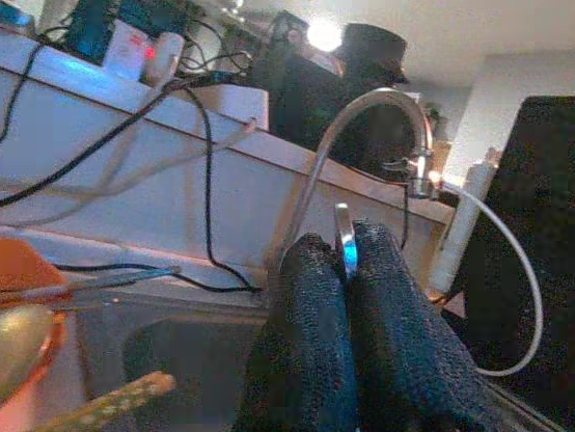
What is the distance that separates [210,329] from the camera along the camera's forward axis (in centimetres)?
47.9

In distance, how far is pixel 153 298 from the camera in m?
0.476

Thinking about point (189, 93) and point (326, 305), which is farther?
point (189, 93)

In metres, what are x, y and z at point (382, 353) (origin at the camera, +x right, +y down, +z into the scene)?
(0.014, 0.021, 0.062)

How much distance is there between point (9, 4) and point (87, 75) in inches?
3.24

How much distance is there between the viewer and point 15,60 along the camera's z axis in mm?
399

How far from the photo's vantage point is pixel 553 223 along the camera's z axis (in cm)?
53.3

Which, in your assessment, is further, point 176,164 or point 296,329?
point 176,164

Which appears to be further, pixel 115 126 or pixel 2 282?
pixel 115 126

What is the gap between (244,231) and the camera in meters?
0.584

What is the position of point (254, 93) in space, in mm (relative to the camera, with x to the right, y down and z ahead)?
(-39, -143, 496)

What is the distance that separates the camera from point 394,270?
7.6cm

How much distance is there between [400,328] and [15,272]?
1.213 feet

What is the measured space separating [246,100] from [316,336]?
1.517ft

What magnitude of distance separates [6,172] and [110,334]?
19.6cm

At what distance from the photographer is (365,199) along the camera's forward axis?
0.651 m

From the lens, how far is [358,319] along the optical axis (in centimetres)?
7.0

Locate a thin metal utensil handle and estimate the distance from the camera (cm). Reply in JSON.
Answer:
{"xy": [344, 240], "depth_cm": 8.6}
